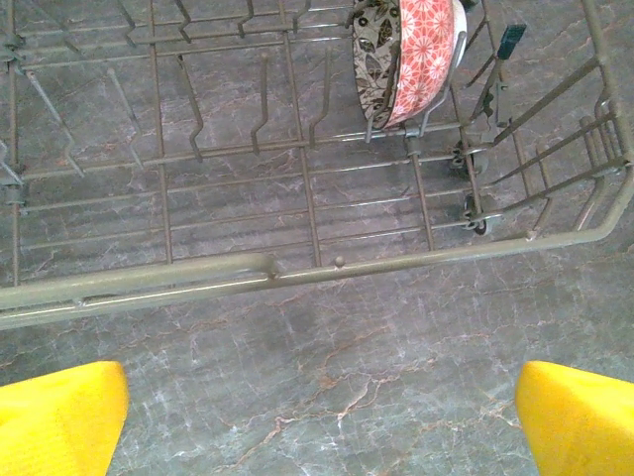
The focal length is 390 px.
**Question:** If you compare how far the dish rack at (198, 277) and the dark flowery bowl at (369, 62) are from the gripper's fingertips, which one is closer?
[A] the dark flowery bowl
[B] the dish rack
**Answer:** [B]

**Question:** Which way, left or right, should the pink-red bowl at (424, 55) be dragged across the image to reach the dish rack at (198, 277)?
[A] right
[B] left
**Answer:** [B]

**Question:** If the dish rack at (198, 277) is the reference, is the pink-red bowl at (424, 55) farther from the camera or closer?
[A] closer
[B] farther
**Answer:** [B]

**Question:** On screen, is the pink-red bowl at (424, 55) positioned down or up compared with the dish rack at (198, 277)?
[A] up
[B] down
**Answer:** [A]

